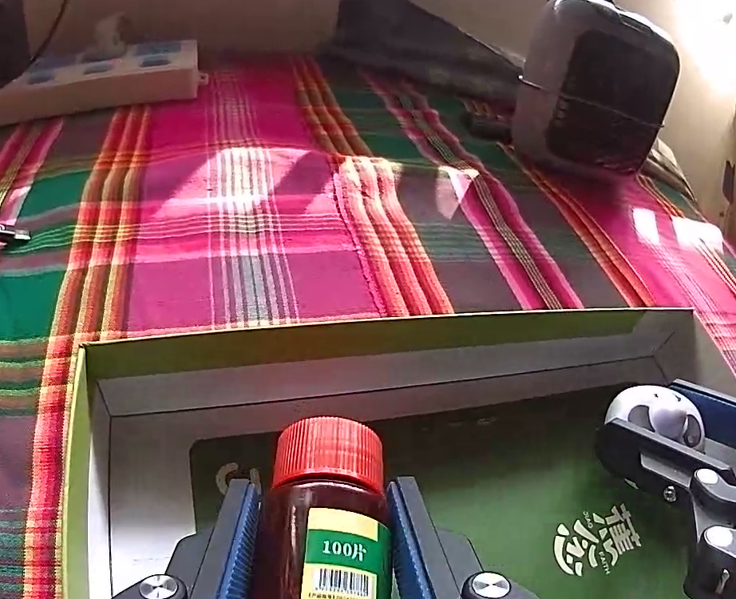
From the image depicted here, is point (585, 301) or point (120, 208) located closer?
point (120, 208)

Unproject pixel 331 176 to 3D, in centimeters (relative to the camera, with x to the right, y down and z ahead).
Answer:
(-1.8, -6.5, 25.2)

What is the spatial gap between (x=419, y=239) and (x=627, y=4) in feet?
1.509

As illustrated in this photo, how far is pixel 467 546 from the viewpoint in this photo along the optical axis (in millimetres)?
87

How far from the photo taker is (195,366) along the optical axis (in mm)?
133

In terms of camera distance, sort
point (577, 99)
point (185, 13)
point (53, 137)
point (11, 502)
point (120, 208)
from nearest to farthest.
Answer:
1. point (11, 502)
2. point (120, 208)
3. point (53, 137)
4. point (577, 99)
5. point (185, 13)

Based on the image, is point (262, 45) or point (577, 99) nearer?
point (577, 99)

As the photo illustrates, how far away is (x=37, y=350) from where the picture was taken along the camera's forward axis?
148 millimetres

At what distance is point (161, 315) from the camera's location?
17.2 cm

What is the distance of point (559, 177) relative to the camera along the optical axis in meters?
0.330

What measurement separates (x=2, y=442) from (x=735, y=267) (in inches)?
18.99

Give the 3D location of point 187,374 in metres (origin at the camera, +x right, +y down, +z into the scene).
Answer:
(-0.051, 0.021, 0.133)

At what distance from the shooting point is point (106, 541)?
10.6 cm

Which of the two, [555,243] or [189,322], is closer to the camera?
[189,322]

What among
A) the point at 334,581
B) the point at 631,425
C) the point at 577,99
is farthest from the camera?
the point at 577,99

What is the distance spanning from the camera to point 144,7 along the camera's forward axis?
336 mm

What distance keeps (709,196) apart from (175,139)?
0.559 meters

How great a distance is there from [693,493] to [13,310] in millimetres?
245

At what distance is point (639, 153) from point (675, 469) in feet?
0.897

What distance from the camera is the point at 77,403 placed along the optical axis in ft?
0.345

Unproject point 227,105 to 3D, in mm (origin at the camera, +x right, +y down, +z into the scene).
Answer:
(-92, -135, 309)

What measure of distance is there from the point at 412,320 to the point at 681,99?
583mm

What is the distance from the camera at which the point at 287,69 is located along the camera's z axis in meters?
0.377
